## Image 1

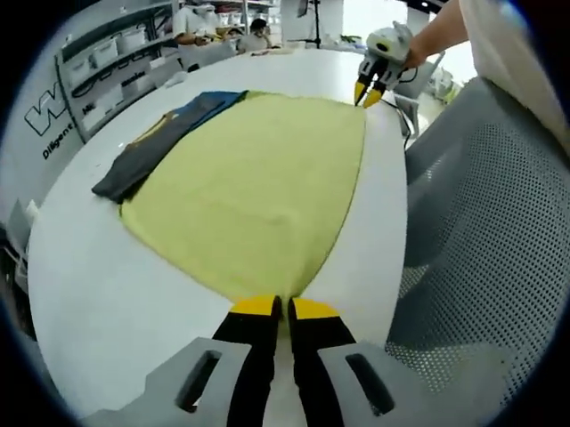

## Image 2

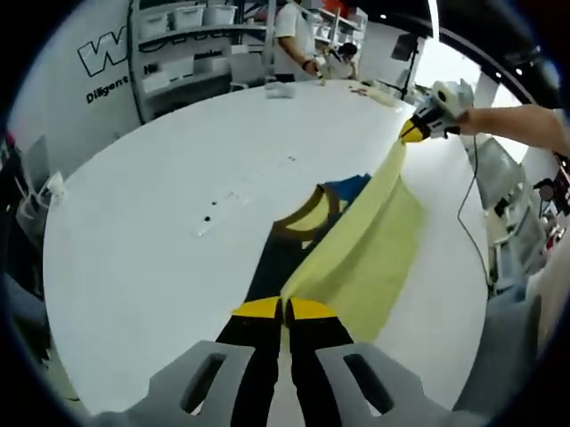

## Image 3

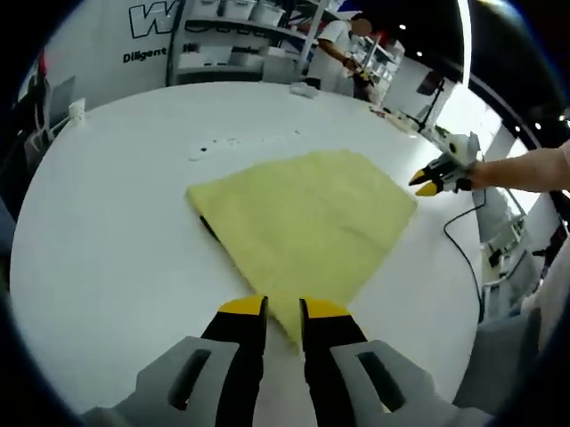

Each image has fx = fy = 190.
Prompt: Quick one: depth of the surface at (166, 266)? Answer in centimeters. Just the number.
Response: 15.3

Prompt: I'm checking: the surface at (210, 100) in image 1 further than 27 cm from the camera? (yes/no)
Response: Yes.

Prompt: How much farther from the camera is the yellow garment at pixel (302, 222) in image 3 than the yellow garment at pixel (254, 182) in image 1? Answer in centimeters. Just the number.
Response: 4.3

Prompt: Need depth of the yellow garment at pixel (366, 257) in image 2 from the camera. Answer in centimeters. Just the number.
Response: 26.6

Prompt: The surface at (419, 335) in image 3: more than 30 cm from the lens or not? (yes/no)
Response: No.

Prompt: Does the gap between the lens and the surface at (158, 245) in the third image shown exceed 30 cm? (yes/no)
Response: No.

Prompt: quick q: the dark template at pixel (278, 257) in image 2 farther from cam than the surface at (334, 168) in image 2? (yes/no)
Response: No.

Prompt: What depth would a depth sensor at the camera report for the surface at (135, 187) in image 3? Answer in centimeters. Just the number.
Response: 19.8

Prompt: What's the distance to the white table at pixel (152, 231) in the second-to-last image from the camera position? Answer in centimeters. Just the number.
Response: 25.7

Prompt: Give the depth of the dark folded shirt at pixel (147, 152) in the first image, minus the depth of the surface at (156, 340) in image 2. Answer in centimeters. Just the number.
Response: 9.0

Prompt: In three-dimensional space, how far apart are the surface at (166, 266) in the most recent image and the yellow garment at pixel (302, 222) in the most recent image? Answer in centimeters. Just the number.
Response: 16.6

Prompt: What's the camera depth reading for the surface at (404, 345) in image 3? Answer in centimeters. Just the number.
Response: 15.1

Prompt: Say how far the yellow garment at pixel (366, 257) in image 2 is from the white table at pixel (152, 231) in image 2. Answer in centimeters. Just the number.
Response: 35.0

